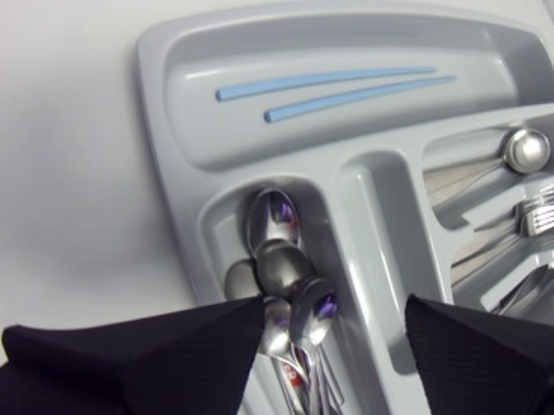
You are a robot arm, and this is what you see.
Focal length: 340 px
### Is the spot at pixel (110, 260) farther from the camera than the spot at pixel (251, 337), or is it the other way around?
the spot at pixel (110, 260)

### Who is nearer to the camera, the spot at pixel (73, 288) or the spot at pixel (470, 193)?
the spot at pixel (73, 288)

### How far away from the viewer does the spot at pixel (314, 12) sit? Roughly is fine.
16 cm

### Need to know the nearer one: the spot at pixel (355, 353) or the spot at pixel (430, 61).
the spot at pixel (355, 353)

